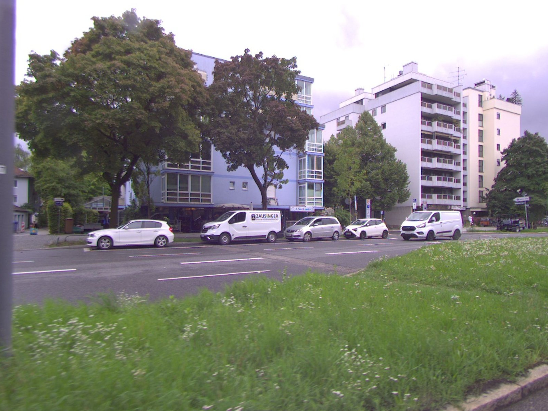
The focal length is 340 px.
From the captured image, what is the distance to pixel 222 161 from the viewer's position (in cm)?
3215

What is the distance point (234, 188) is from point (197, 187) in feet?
14.6

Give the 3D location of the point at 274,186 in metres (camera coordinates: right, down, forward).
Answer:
(0.05, -1.87, 35.11)

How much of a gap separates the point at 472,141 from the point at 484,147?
9.21 feet

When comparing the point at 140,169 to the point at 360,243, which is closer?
the point at 360,243

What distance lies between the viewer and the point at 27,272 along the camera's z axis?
8.09 metres

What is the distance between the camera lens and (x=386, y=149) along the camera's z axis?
51467 millimetres

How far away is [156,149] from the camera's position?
68.2 ft

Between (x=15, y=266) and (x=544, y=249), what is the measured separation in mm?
16083

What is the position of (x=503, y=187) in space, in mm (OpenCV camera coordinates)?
(39539, -2904, 59521)

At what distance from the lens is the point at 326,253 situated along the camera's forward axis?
13.1 metres

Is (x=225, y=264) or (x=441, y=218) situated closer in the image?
(x=225, y=264)

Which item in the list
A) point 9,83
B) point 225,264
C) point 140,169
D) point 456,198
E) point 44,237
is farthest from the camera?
point 456,198

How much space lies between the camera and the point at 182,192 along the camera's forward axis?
94.4 ft

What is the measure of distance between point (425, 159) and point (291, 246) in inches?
1816

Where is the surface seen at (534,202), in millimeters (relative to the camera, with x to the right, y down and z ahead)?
(45275, -428, 60331)

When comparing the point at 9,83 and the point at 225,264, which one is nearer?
the point at 9,83

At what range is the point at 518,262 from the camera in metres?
8.29

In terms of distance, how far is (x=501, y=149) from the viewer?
60.1 m

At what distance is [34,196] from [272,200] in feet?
197

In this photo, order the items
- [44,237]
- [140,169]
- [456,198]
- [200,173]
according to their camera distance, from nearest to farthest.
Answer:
[44,237]
[140,169]
[200,173]
[456,198]

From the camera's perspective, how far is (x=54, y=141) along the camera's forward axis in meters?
17.1

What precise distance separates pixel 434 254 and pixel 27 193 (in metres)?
73.4
